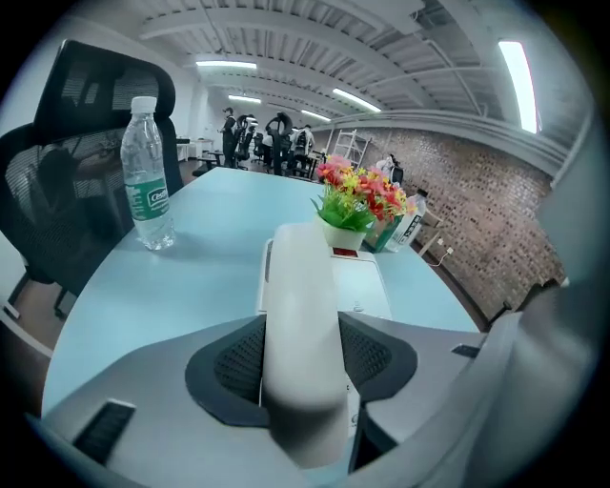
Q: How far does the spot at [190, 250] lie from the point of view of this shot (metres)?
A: about 0.21 meters
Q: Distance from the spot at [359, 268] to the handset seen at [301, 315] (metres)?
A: about 0.11 meters
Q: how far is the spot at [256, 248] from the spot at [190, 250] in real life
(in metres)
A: about 0.12 meters
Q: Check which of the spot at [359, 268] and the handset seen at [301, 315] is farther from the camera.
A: the spot at [359, 268]
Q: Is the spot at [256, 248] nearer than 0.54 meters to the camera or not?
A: yes
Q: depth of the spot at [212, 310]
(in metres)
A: about 0.15 meters
